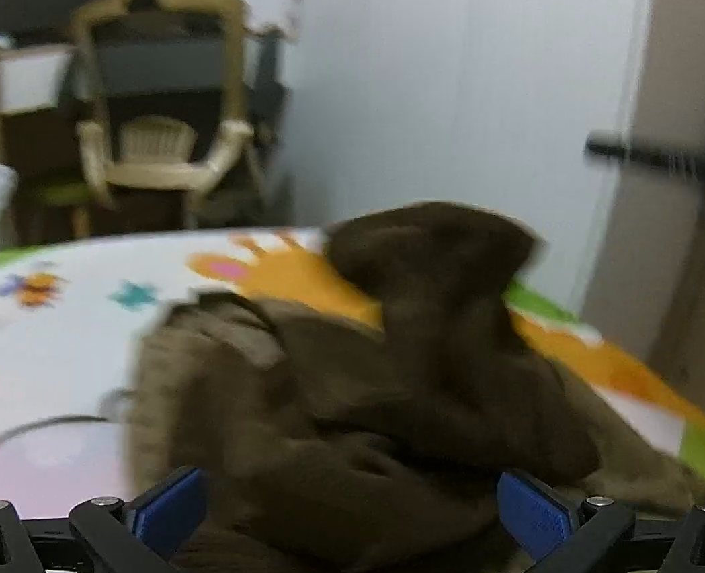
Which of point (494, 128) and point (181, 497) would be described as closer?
point (181, 497)

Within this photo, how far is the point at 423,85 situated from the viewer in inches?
43.96

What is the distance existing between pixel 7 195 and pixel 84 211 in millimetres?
569

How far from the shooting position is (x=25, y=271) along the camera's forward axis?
0.443 metres

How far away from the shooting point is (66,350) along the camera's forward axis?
1.129 ft

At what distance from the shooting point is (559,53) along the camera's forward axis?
79.1cm

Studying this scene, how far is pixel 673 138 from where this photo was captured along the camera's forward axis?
0.784m

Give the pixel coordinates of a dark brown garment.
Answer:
(383,392)

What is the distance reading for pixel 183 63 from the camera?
1289 millimetres

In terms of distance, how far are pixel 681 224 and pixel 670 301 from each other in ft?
0.755

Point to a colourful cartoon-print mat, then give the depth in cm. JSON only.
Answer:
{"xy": [12, 338], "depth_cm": 35.1}

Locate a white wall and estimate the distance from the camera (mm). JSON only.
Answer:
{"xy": [450, 76], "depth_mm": 1036}

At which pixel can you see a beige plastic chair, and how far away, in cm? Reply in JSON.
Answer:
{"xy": [161, 143], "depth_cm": 119.9}

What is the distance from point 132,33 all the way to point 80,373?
1061mm

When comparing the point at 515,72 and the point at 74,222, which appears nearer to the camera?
the point at 515,72

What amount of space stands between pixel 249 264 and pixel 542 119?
654 mm

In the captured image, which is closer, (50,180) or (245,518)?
(245,518)

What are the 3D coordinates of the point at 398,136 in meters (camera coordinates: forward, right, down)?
(1.235, 0.113, -0.378)

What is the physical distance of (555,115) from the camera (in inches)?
32.97

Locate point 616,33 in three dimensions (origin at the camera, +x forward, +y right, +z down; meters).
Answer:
(0.686, 0.431, -0.437)

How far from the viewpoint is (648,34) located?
2.091ft
